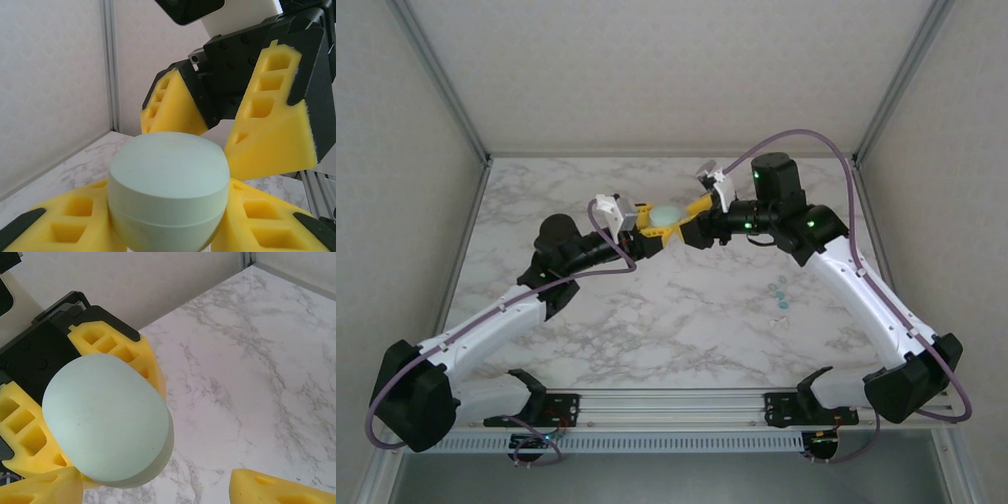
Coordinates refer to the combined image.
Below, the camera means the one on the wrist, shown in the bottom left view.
Operator: Say the depth of the case at [108, 420]. Measure in metres. Answer in JSON.
Robot: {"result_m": 0.084}
Operator: Between pixel [59, 292] and the case at [108, 420], what's the distance in metres? Answer in JSON.
Robot: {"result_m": 0.639}
Operator: Please compute the straight-line distance between pixel [52, 482] and pixel [249, 317]. Measure in metres. Answer in JSON.
Robot: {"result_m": 0.627}
